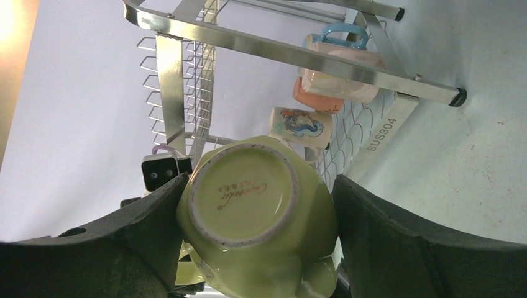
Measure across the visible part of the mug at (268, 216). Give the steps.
Physical size ≈ 6.9 cm
Endpoints: (176, 216), (335, 216)
Apparent size = 335 − 176 = 159 px
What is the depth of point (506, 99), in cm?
26.6
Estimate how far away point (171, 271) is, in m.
0.108
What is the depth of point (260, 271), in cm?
9.9
